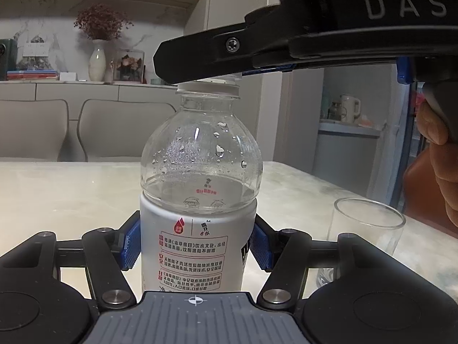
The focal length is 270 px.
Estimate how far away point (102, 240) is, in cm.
9.1
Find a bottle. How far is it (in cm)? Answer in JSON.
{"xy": [200, 162], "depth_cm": 9.9}
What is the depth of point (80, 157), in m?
1.24
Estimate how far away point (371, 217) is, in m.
0.21
